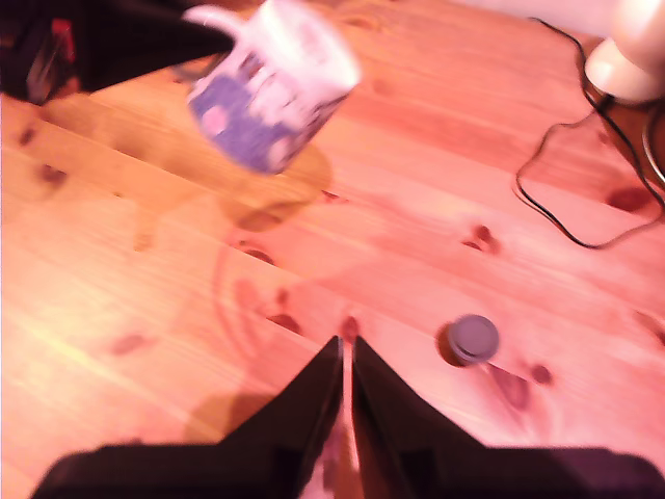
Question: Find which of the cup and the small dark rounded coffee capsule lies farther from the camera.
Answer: My answer is the small dark rounded coffee capsule.

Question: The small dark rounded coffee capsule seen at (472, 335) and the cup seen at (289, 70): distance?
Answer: ~21.9 centimeters

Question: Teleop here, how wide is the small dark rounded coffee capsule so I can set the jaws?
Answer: 3.5 centimeters, roughly.

